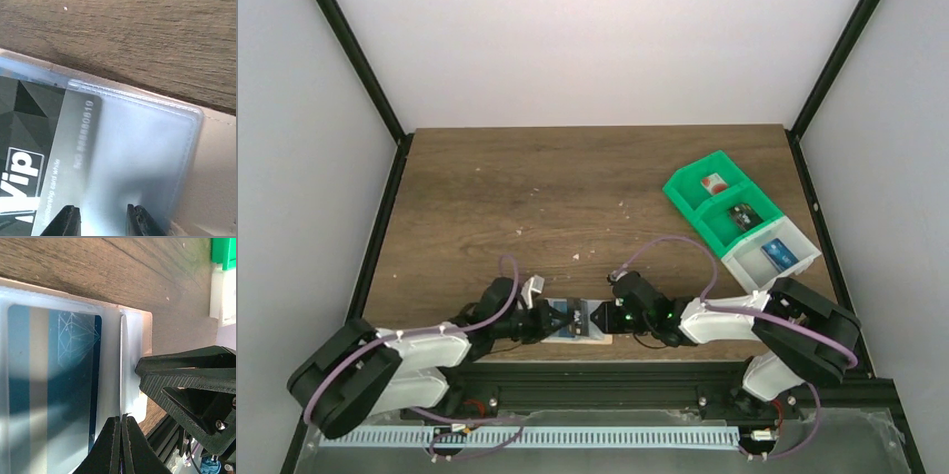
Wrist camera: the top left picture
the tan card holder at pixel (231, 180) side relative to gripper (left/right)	Right.
